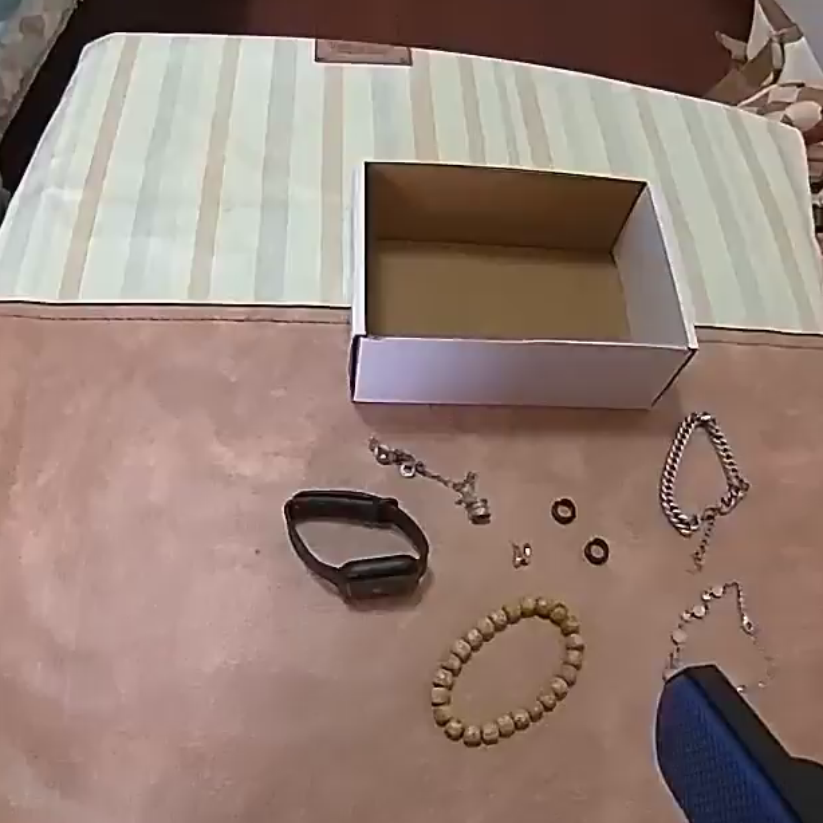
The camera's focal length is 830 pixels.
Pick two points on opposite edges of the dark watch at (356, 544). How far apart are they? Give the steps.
Physical span: about 5.6 cm
Endpoints: (356, 491), (356, 599)
Span in pixels = 599 - 491 = 108 px
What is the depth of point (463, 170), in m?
0.447
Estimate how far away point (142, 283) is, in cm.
49.3
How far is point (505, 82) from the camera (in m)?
0.579
